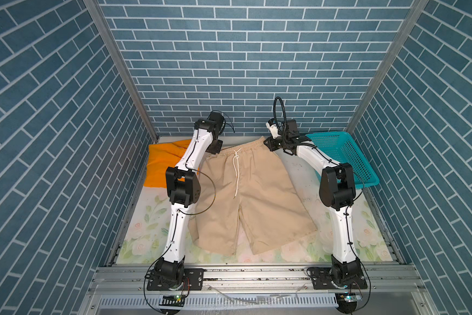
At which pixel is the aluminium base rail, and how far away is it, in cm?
(227, 290), 73.8 cm
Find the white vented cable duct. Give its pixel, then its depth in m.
(200, 301), 0.712 m
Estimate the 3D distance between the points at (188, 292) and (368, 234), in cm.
77.3
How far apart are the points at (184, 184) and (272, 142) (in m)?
0.475
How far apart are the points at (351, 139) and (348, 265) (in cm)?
68.1
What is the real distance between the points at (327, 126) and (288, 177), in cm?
46.4
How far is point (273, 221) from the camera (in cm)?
90.1
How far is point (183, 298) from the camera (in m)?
0.718
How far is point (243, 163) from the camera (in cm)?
104.0
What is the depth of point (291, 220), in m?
0.916
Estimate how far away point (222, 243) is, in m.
0.821
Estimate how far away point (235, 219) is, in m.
0.883
